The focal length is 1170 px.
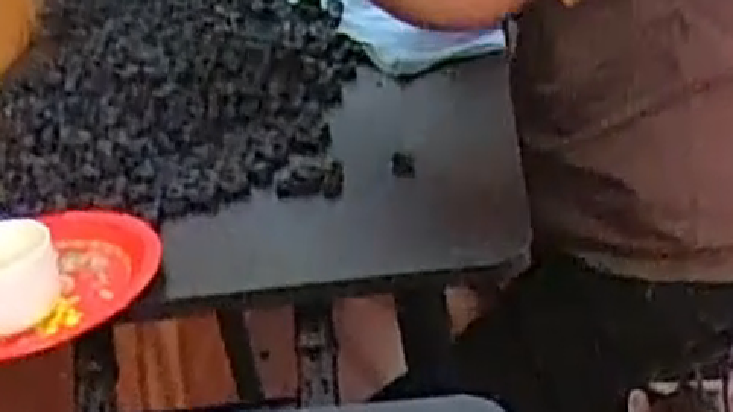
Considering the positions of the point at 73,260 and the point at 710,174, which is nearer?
the point at 73,260

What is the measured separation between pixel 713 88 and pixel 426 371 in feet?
1.207

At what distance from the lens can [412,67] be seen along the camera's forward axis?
3.424 ft

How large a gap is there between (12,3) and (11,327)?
62.7cm

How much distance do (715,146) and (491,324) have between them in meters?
0.255

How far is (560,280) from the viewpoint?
1.007 meters

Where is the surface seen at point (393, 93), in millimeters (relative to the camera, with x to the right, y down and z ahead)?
(24, -101, 1042)

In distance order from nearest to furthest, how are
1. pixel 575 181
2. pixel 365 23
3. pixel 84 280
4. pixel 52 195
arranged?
pixel 84 280 → pixel 52 195 → pixel 575 181 → pixel 365 23

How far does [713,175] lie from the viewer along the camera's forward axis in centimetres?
93.1

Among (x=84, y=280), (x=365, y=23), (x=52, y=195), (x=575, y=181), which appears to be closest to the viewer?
(x=84, y=280)

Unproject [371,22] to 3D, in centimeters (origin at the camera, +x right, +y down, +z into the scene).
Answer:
(0.5, -18.5, 117.1)

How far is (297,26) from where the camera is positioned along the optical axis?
1137mm

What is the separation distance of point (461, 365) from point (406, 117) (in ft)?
0.758

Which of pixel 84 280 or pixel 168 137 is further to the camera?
pixel 168 137

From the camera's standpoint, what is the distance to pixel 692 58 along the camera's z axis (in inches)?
35.36

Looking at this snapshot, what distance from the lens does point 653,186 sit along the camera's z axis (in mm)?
944

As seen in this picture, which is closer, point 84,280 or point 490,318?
point 84,280

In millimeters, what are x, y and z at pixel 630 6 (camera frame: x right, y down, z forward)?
(205, -154, 890)

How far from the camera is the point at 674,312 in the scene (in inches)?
41.29

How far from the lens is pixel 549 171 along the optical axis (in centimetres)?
99.8

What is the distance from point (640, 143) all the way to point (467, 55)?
0.685 feet

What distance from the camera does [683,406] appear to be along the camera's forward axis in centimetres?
79.7

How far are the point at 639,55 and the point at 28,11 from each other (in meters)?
0.695
